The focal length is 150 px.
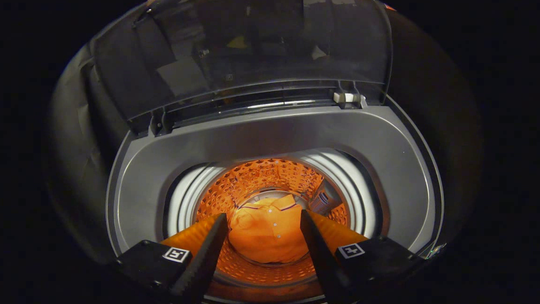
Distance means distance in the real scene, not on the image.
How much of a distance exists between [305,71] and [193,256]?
0.201 m

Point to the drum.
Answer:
(258, 177)

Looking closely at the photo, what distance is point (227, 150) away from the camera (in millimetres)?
168

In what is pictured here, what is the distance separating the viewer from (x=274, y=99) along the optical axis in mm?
154

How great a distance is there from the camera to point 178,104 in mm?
144

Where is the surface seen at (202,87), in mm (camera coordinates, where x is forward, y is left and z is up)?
(136, 69, 77)

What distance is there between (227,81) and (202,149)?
0.089m

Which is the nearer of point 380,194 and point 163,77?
point 163,77

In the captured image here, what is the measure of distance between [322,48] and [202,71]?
0.122 m

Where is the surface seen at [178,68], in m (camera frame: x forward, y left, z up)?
(0.114, 0.091, 0.098)

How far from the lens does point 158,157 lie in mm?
156

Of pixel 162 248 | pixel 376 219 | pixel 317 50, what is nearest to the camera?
pixel 162 248

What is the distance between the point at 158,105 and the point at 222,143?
0.323ft

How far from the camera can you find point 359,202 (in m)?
0.168

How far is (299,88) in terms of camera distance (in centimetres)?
14.6

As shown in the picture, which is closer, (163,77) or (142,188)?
(163,77)

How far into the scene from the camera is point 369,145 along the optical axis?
159mm

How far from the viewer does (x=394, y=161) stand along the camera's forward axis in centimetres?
13.4

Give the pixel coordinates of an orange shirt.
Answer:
[268, 234]
